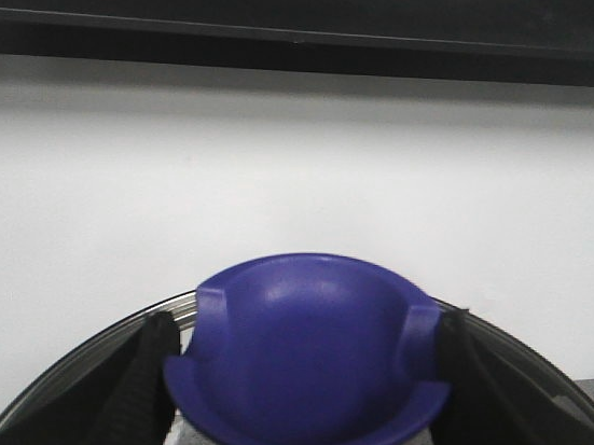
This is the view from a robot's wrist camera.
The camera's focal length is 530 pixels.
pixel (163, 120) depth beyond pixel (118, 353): 26.6 centimetres
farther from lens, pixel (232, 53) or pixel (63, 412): Pixel (232, 53)
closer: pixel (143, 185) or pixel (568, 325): Pixel (143, 185)
